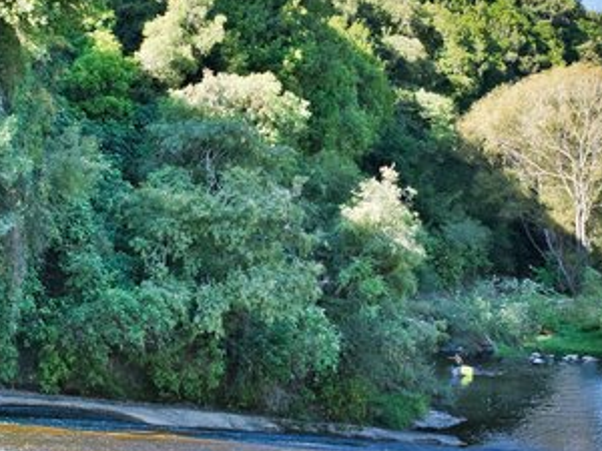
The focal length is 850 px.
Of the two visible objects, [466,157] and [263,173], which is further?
[466,157]

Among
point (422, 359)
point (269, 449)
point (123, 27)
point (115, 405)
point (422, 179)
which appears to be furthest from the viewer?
point (422, 179)

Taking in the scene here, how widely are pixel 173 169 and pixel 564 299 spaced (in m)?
33.3

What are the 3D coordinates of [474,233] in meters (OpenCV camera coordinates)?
(10.34, 0.46, 51.78)

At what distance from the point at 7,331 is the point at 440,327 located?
18.2 metres

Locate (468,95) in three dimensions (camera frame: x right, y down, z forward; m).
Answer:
(13.60, -10.70, 70.20)

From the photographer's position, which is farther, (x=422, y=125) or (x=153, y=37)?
(x=422, y=125)

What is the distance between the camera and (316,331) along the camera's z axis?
2176 cm

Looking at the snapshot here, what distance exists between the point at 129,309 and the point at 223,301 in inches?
90.8

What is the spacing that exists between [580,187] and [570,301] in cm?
1044

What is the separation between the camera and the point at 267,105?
26309mm

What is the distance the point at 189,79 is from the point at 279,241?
1256cm

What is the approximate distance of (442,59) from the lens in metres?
69.7

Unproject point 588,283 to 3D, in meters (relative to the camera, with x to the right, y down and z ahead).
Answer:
(16.86, 3.40, 51.32)

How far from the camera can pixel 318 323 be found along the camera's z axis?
2166 cm

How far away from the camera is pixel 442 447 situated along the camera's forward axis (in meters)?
22.3

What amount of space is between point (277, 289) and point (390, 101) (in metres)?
30.7

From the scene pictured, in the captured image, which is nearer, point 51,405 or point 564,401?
point 51,405

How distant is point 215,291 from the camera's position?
19.8 metres

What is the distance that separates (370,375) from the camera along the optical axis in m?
24.4

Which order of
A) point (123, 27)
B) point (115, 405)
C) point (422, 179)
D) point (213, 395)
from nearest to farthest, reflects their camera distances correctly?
point (115, 405) < point (213, 395) < point (123, 27) < point (422, 179)

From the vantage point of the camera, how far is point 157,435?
1521cm

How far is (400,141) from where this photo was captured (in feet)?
181
